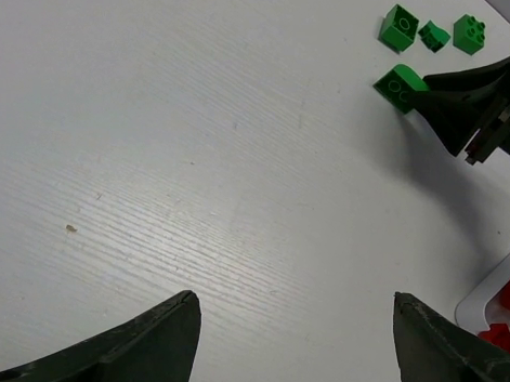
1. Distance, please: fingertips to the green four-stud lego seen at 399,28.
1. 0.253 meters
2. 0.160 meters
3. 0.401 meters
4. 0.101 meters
3.
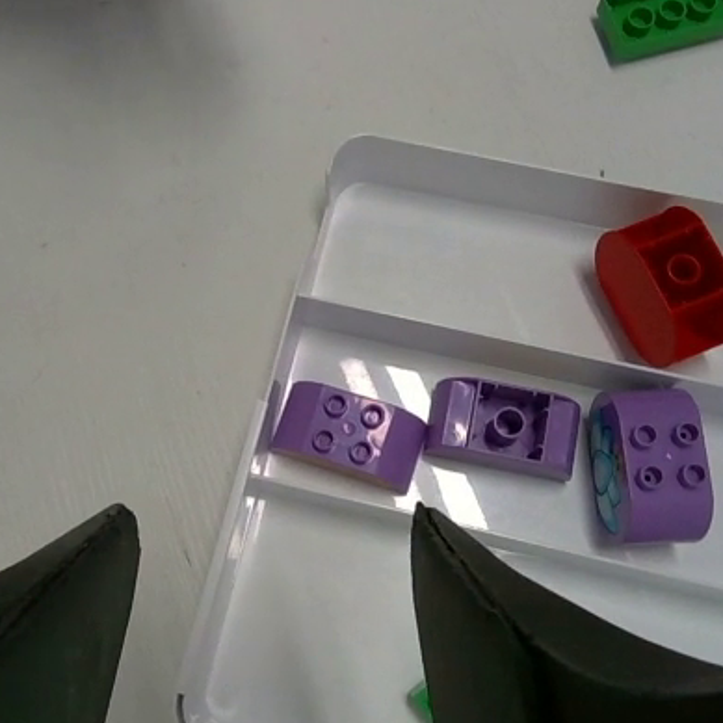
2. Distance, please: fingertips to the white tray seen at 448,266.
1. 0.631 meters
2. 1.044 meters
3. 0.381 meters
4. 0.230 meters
4.
